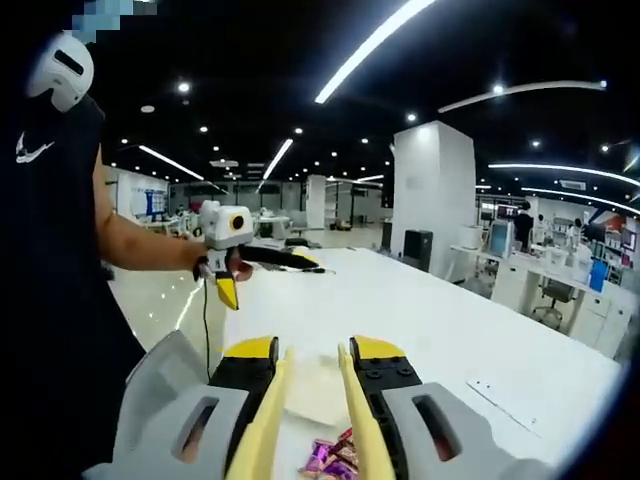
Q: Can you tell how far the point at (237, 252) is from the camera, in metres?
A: 0.35 metres
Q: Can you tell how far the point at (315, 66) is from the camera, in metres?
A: 1.79 metres
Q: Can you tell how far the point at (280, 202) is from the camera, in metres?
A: 6.05 metres
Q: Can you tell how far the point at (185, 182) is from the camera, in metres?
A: 5.60 metres
